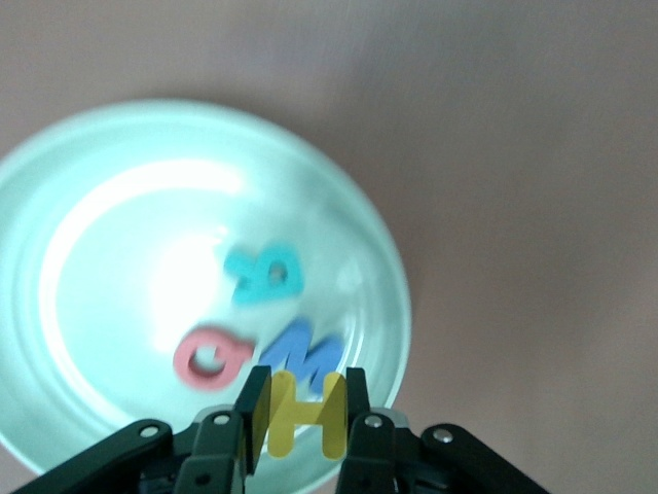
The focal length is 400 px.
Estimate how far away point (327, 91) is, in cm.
17.9
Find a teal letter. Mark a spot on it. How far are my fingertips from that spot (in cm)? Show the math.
Where the fingertips would meet: at (307, 402), depth ≈ 16.4 cm
Teal letter: at (265, 275), depth ≈ 18.6 cm
Forward = object depth - fingertip depth = 18.6 - 16.4 = 2.2 cm
Right of the fingertips ≈ -2.1 cm
Down from the fingertips ≈ -5.1 cm
Straight-line distance = sqrt(forward^2 + right^2 + down^2) = sqrt(2.2^2 + (-2.1)^2 + (-5.1)^2) = 5.9 cm
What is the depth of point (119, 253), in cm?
18.7
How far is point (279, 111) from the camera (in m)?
0.18
